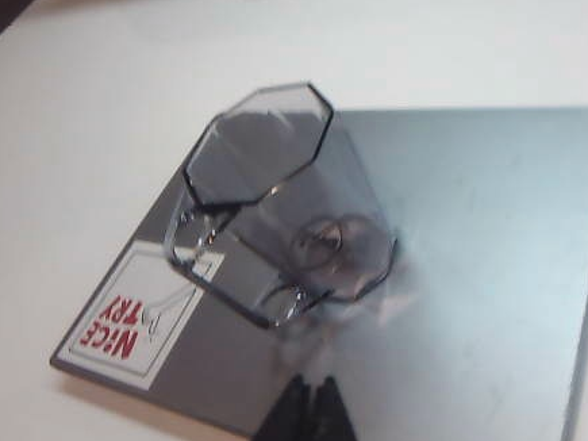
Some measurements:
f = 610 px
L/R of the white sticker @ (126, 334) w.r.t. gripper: left
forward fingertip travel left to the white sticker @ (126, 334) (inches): 8.2
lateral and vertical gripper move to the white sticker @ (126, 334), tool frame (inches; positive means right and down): (-5.9, 8.4)
